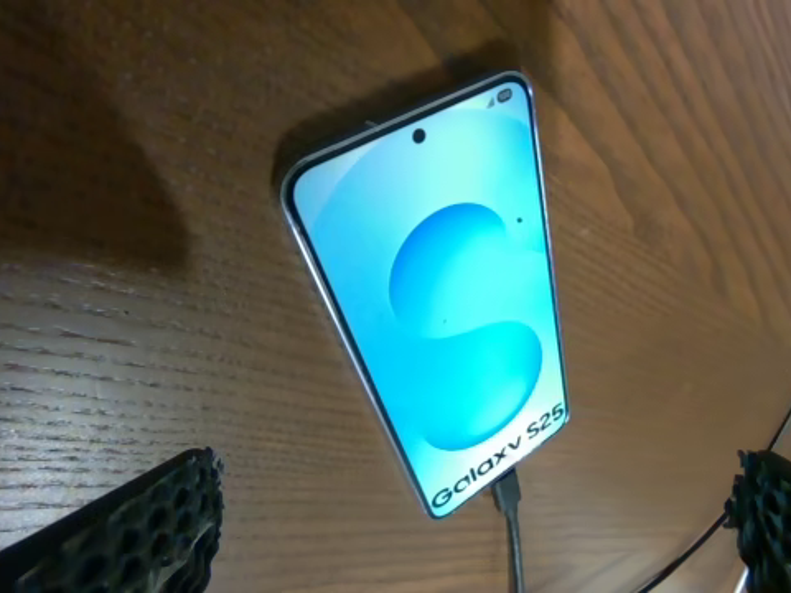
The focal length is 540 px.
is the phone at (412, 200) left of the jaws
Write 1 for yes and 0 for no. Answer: 1
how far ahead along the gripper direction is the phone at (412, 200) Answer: Still 5.9 centimeters.
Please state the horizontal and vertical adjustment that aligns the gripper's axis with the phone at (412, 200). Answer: Go 1.3 centimeters left and 3.5 centimeters up.
